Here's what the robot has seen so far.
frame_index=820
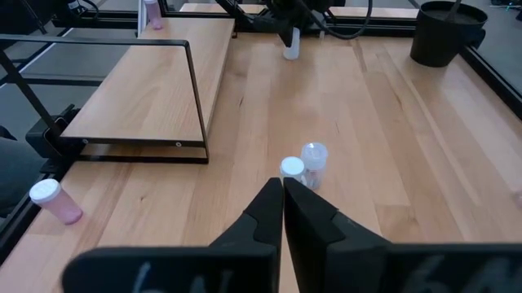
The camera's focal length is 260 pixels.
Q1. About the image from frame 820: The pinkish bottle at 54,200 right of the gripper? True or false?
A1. false

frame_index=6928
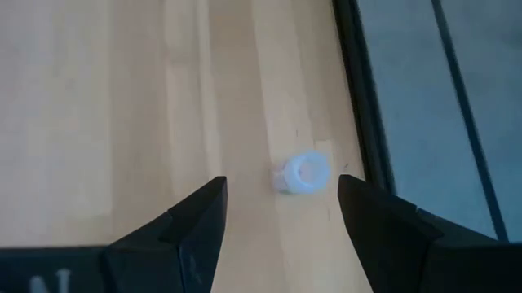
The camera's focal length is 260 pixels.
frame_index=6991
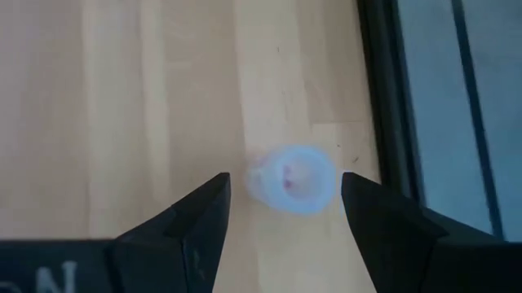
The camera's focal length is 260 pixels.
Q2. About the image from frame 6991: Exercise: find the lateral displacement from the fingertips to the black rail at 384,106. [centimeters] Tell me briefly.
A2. 7.8 cm to the right, more or less.

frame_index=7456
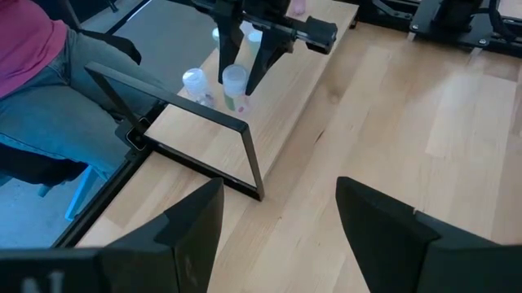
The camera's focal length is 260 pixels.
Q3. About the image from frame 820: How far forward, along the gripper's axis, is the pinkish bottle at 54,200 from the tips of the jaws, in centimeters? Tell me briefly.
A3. Around 14.8 cm forward.

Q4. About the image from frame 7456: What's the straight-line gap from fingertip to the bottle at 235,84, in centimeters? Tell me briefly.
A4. 21.9 cm from the fingertips.

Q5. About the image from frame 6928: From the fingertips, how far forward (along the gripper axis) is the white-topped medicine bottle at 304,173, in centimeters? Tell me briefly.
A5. 8.3 cm or so.

